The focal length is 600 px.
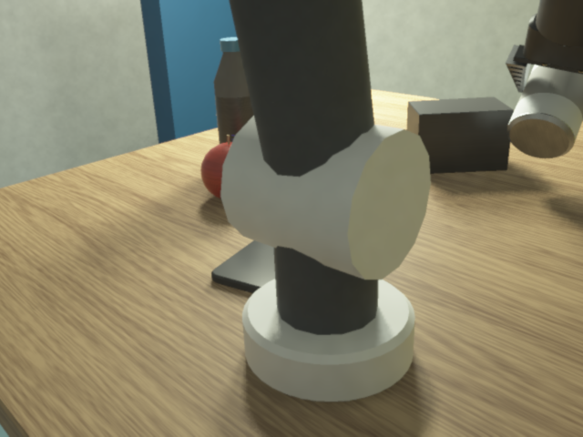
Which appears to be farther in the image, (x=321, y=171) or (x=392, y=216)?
(x=392, y=216)

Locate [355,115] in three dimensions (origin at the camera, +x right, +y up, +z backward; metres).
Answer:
(0.033, 0.054, -0.316)

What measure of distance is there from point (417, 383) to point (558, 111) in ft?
1.188

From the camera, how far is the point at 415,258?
0.534 meters

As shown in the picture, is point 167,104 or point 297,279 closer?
point 297,279

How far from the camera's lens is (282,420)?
0.354 metres

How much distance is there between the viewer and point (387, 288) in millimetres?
421

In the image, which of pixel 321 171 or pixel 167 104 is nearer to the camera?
pixel 321 171

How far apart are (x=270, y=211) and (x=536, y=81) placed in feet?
1.406

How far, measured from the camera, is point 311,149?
317mm

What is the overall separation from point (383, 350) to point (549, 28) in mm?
370

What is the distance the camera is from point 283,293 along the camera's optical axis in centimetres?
37.8

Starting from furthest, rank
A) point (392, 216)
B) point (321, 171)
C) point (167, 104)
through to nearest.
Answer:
1. point (167, 104)
2. point (392, 216)
3. point (321, 171)

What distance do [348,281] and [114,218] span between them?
1.190ft

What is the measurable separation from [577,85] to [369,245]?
419 mm

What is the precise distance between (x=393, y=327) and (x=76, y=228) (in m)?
0.379

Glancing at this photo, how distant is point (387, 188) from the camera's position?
1.085 feet

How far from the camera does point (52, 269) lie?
537mm

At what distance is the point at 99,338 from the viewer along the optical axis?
0.436 m

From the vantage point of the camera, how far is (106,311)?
0.469 m

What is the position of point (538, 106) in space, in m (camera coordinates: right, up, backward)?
(0.248, 0.112, -0.618)

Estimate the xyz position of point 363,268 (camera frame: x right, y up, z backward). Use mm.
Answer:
(39, -27, -332)

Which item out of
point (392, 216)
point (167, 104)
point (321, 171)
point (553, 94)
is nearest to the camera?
point (321, 171)
